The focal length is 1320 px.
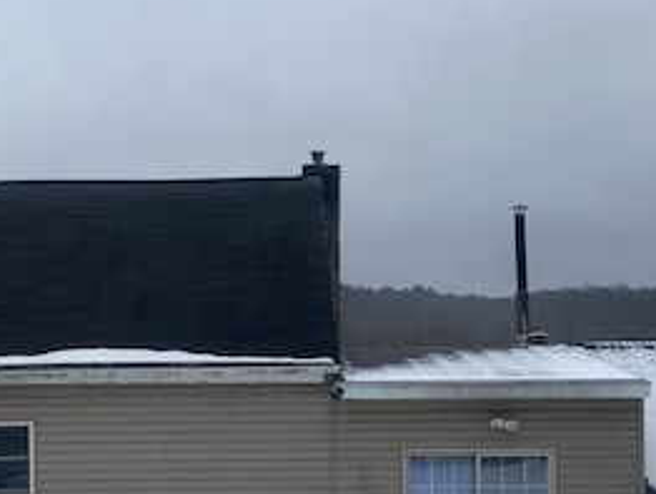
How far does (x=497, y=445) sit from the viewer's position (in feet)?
46.0

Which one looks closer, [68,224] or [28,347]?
[28,347]

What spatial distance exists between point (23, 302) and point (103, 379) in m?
2.13

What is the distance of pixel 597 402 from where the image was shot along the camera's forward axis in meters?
14.1

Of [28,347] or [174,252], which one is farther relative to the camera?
[174,252]

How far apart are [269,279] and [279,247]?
3.38 feet

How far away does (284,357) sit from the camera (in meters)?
14.1

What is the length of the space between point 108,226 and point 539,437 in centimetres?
669

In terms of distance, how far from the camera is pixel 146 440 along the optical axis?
13864mm

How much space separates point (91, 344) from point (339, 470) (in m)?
3.04

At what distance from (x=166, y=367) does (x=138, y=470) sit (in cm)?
114

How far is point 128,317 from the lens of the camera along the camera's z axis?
49.3 ft

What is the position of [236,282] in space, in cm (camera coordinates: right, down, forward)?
(-110, 42, 1590)

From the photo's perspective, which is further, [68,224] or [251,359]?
[68,224]

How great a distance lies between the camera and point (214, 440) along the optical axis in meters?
13.9

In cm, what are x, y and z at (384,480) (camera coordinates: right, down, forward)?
(60, 247, 1393)

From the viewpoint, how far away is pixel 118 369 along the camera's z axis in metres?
13.8

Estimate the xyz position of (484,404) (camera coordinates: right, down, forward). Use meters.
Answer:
(1.66, 1.68, 14.03)

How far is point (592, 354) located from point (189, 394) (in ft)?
20.6

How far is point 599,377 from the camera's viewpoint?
13985mm

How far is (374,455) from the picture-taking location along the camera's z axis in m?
13.9
